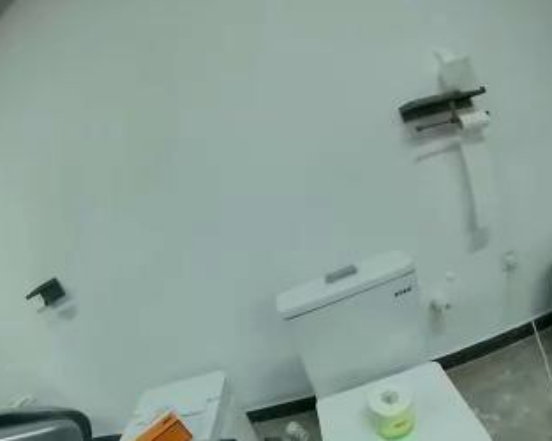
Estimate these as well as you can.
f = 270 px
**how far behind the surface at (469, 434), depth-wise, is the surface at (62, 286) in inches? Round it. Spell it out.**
twenty-five inches

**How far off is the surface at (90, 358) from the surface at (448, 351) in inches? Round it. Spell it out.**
sixty-nine inches

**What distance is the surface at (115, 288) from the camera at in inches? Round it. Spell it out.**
thirty-nine inches

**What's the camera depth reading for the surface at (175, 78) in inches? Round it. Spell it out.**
thirty-five inches

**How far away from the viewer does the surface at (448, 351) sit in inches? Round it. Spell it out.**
thirty-eight inches

